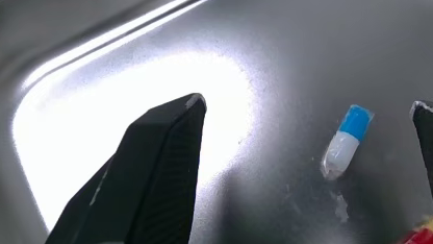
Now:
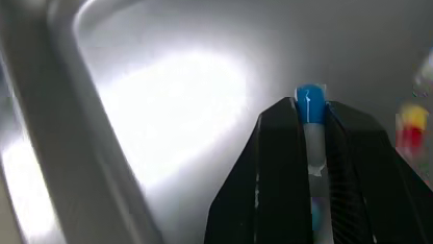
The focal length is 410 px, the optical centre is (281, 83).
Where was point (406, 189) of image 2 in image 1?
on the gripper
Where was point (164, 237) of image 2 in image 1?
out of view
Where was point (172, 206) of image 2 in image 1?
out of view
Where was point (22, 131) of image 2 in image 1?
out of view
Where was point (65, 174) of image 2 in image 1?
out of view
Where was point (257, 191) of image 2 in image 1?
on the gripper
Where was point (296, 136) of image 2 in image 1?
on the gripper
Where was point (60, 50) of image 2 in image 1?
out of view
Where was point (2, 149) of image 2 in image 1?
out of view
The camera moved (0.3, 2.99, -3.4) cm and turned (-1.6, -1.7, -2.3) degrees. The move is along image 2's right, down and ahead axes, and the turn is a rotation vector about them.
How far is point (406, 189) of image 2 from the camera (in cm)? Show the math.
Match in image 1: it moves with the camera, so can't triangulate
Estimated depth ≈ 6.7 cm
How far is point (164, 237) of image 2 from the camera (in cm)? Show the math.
Match in image 1: out of view, so can't triangulate
Estimated depth ≈ 13.6 cm
